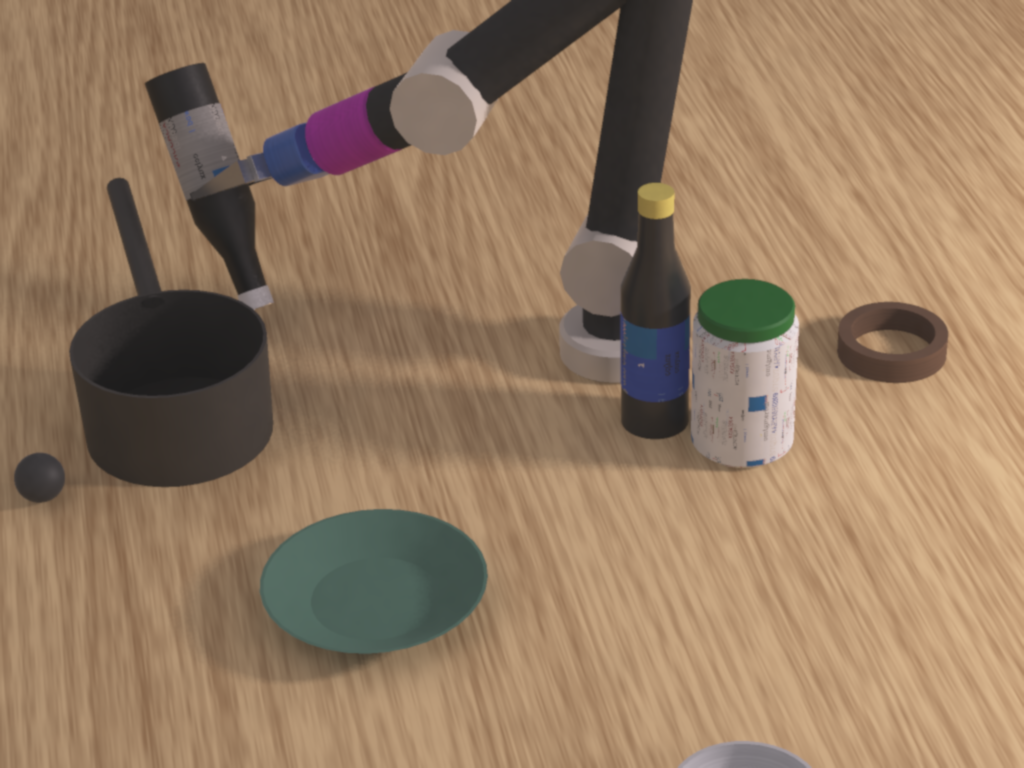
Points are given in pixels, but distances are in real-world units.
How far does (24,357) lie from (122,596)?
38.0 cm

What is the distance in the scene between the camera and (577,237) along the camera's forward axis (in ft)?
6.874

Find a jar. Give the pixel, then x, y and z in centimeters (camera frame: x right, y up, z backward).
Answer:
(744,373), at (19.3, 0.9, -196.5)

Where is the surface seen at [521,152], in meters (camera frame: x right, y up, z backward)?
(0.010, 0.244, -2.500)

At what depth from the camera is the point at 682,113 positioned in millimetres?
2561

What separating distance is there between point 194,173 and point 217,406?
0.285m

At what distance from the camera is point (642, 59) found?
6.448 feet

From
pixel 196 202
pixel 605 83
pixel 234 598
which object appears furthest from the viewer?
pixel 605 83

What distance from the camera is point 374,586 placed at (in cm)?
190.3

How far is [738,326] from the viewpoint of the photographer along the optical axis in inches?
76.73

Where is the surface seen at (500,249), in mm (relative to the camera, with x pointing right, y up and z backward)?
(-11, 133, -2338)

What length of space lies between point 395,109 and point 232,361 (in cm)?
29.0

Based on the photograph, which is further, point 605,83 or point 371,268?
point 605,83

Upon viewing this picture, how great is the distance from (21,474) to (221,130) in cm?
39.6

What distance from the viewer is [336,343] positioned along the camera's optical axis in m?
2.206

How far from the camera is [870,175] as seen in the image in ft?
7.998

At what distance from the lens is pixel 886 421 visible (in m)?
2.078

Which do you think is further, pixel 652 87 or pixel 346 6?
pixel 346 6
